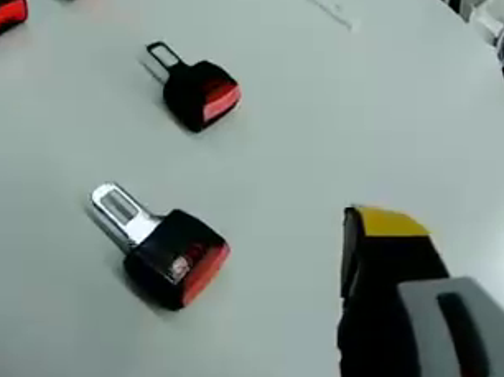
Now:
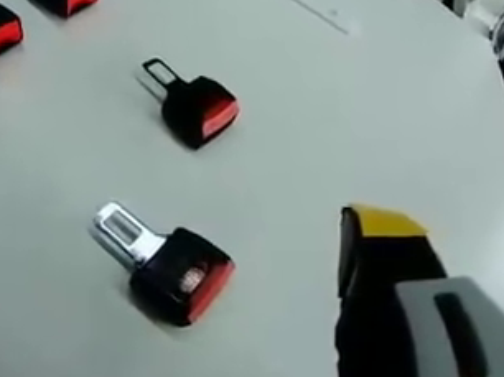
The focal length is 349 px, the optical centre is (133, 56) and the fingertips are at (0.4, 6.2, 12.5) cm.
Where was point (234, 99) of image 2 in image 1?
[236, 84]
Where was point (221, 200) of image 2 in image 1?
[219, 184]
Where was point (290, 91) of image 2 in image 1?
[293, 80]
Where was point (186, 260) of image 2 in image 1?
[182, 242]
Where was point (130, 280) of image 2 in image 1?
[125, 261]
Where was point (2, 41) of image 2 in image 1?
[7, 19]
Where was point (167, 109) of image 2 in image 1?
[168, 92]
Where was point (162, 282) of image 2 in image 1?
[156, 263]
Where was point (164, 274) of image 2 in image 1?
[158, 255]
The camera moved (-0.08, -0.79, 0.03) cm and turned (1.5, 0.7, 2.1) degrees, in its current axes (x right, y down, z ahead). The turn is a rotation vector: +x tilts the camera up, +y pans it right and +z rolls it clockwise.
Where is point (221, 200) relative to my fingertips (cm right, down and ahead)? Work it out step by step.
Same point in image 1: (219, 184)
Lens distortion: too large to triangulate
Estimated depth ≈ 23.0 cm
Right of the camera ≈ 6.3 cm
Down from the camera ≈ 10.3 cm
Offset = (right, down, depth) - fingertips = (6.3, 10.3, 23.0) - (0.4, 6.2, 12.5) = (5.9, 4.1, 10.5) cm
Would the fingertips close on that exact spot? no
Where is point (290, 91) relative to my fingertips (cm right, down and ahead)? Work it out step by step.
Same point in image 1: (293, 80)
Lens distortion: too large to triangulate
Estimated depth ≈ 32.7 cm
Right of the camera ≈ 15.9 cm
Down from the camera ≈ 3.5 cm
Offset = (right, down, depth) - fingertips = (15.9, 3.5, 32.7) - (0.4, 6.2, 12.5) = (15.5, -2.7, 20.2) cm
Would the fingertips close on that exact spot? no
